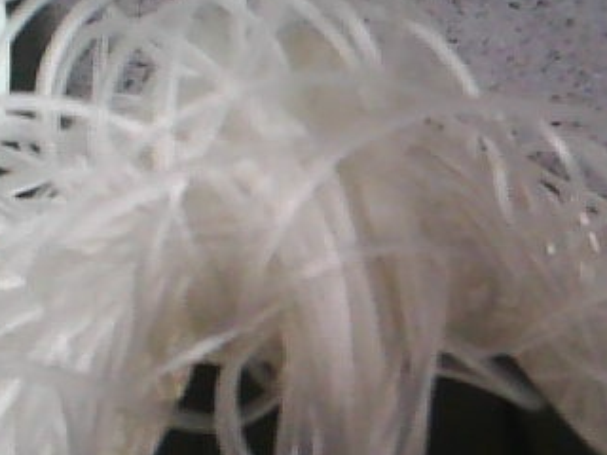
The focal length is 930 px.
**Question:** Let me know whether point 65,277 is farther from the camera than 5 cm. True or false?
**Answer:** true

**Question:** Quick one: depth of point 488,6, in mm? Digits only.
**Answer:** 238

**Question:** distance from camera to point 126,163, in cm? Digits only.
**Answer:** 12.1

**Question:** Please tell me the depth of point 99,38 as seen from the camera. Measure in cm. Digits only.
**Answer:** 22.0

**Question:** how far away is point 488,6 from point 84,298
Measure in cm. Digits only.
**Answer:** 15.7

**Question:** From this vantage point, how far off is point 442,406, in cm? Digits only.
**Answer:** 9.5

